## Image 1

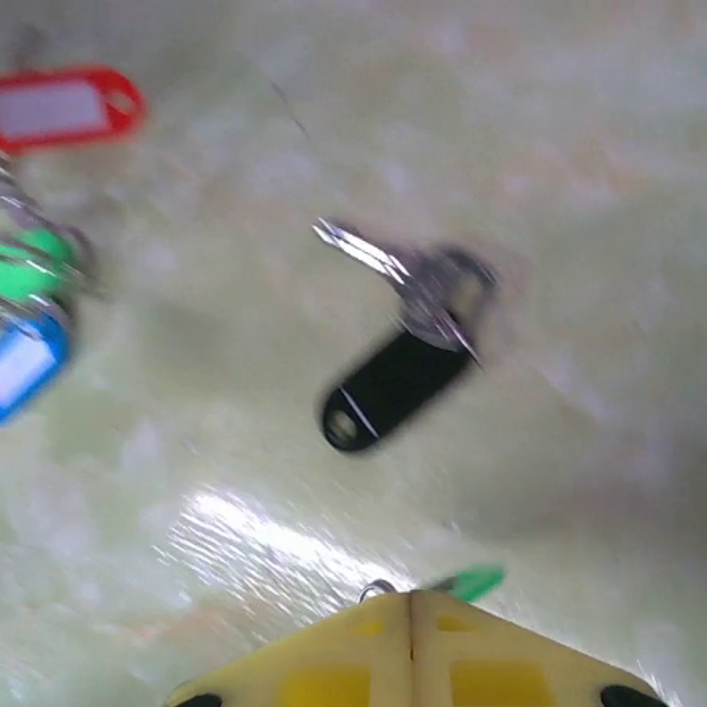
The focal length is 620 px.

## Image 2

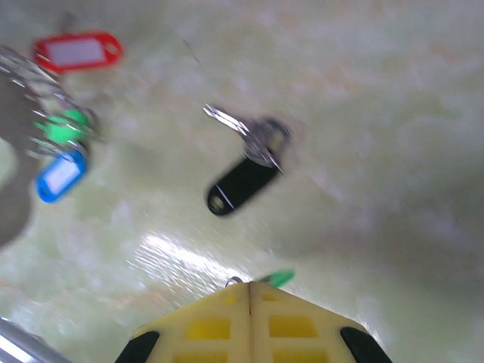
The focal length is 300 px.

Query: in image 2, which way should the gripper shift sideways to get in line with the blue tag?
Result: left
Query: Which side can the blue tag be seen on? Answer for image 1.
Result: left
